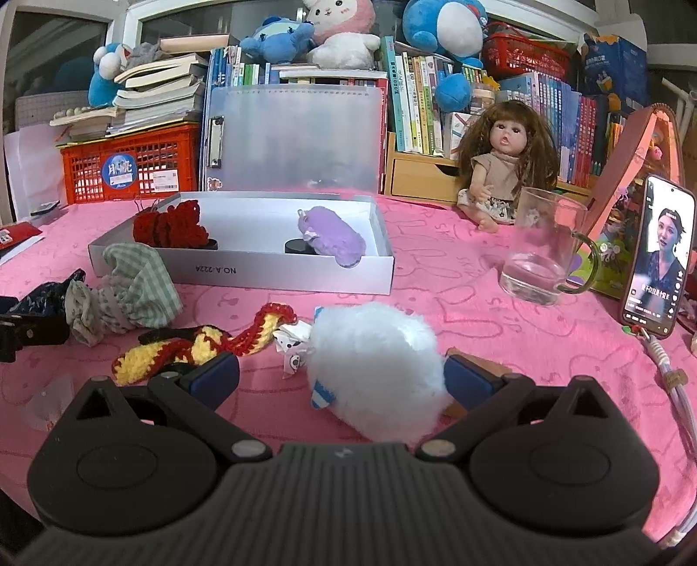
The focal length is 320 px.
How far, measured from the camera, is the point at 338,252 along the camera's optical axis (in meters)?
0.290

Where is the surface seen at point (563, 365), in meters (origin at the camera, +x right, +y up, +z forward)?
(0.165, -0.066, 0.197)

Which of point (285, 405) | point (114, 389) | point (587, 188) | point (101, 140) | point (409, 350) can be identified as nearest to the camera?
point (114, 389)

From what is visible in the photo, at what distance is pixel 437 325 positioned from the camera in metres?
0.239

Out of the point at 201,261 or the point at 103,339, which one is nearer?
the point at 103,339

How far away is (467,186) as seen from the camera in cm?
55.3

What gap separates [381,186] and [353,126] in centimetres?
12.5

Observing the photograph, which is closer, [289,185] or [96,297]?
[96,297]

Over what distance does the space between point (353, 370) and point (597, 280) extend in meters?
0.348

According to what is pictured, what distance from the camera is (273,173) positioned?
1.875ft

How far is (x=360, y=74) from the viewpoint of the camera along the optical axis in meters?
0.521

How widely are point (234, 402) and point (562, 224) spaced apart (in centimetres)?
28.9

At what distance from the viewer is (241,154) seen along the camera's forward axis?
0.550 metres

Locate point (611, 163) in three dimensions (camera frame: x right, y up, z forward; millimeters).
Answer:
(349, 149, 297)

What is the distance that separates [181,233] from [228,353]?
244mm

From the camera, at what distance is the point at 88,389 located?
0.211 feet

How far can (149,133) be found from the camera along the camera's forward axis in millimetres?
505

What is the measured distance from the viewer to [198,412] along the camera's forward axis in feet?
0.218

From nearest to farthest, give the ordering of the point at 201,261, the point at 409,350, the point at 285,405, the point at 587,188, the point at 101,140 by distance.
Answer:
1. the point at 409,350
2. the point at 285,405
3. the point at 201,261
4. the point at 101,140
5. the point at 587,188

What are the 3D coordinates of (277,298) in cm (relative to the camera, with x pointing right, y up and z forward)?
(-5.5, -1.7, 25.8)

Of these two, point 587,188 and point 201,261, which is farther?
point 587,188

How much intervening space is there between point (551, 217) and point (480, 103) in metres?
0.421

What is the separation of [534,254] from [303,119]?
0.457 metres
